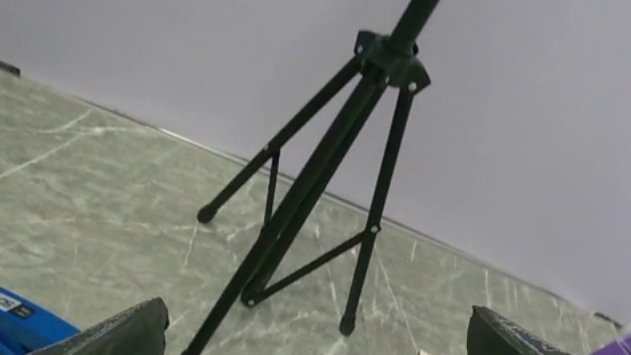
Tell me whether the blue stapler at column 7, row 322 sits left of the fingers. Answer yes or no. Yes.
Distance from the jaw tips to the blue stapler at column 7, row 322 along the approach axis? About 12.2 centimeters along the axis.
